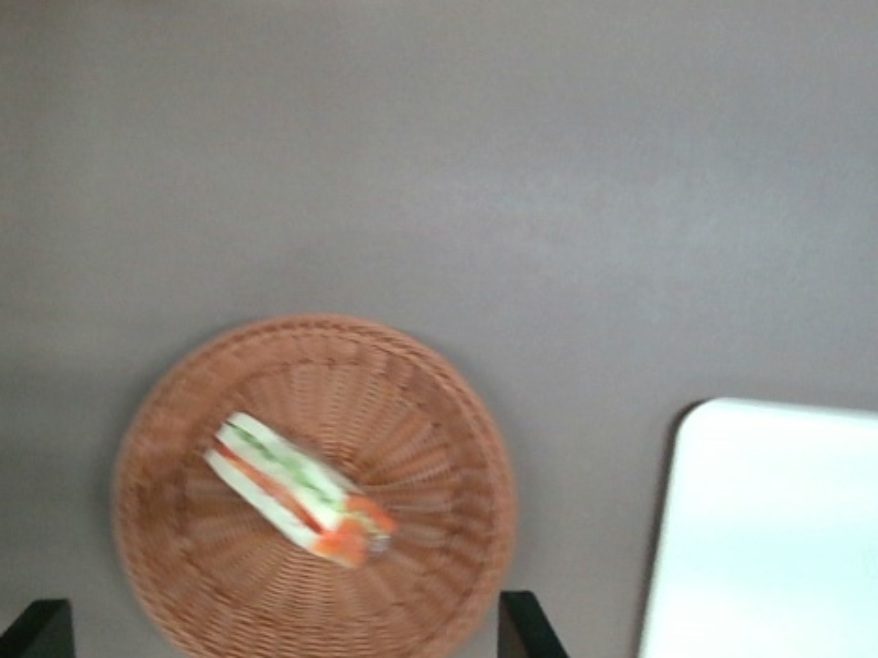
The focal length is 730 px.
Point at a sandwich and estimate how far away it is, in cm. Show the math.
Location: (301, 492)
Endpoints: (272, 524), (321, 463)
Size in pixels = sqrt((321 - 272)**2 + (524 - 463)**2) = 78 px
Real size ~ 5.3 cm
Distance from the camera = focal length * real size / size in pixels = 730 * 5.3 / 78 = 49.6 cm
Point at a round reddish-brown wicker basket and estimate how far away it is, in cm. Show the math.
Location: (175, 587)
Endpoints: (113, 508), (514, 508)
Size in pixels = 514 - 113 = 401 px
Real size ~ 29.4 cm
Distance from the camera = focal length * real size / size in pixels = 730 * 29.4 / 401 = 53.5 cm
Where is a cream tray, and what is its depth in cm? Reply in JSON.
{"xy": [794, 568], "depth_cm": 60.0}
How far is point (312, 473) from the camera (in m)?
0.490
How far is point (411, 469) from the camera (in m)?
0.573
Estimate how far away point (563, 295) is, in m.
0.575
